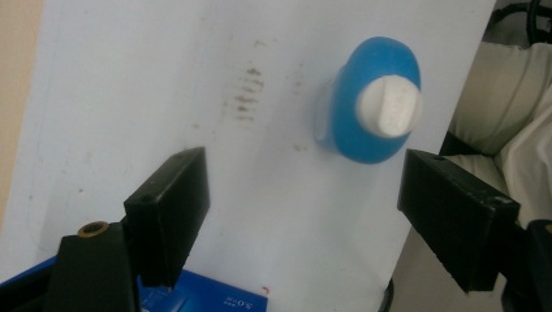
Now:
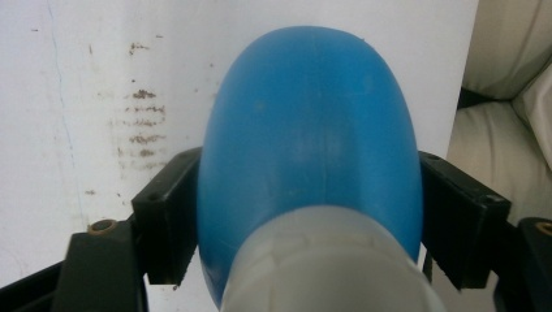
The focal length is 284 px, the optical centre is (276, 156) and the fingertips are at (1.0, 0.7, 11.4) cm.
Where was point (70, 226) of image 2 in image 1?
[172, 146]
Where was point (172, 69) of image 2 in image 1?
[276, 61]
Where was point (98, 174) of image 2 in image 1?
[205, 115]
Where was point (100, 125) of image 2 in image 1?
[219, 84]
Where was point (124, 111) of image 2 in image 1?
[237, 79]
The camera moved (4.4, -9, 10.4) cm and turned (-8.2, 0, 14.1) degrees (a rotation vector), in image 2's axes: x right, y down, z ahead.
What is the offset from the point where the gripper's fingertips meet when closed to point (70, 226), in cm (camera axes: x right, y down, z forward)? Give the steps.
Match in image 1: (172, 146)
Lens distortion: small
With the camera's turn undone = (172, 146) rotated by (8.2, 0, -14.1) degrees = (167, 131)
Shift in x = 167 - 70 = 97 px
Pixels from centre = 167 - 276 = -109 px
Depth = (focal length * move right - pixels from centre * move ahead) / shift = (284 * 4.4 - (-109) * 10.4) / 97 = (1249.6 - (-1133.6)) / 97 = 2383.2 / 97 = 24.6 cm
Right of the camera: about -18.1 cm
Down from the camera: about 6.2 cm
From the fingertips = (right, down, depth) - fingertips = (-18.1, 6.2, 24.6) - (1.0, 0.7, 11.4) = (-19.1, 5.5, 13.2) cm
If I closed now, would that point be between the fingertips? no
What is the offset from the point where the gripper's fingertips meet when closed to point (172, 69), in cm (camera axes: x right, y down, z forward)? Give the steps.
Match in image 1: (276, 61)
Lens distortion: small
With the camera's turn undone = (276, 61) rotated by (8.2, 0, -14.1) degrees = (246, 17)
Shift in x = 246 - 172 = 74 px
Pixels from centre = 246 - 276 = -30 px
Depth = (focal length * move right - pixels from centre * move ahead) / shift = (284 * 4.4 - (-30) * 10.4) / 74 = (1249.6 - (-312)) / 74 = 1561.6 / 74 = 21.1 cm
Right of the camera = (x - centre x) * depth / focal length = (172 - 276) * 21.1 / 284 = -7.7 cm
Down from the camera = (y - centre y) * depth / focal length = (69 - 156) * 21.1 / 284 = -6.5 cm
From the fingertips = (right, down, depth) - fingertips = (-7.7, -6.5, 21.1) - (1.0, 0.7, 11.4) = (-8.7, -7.2, 9.7) cm
If I closed now, would that point be between the fingertips? no
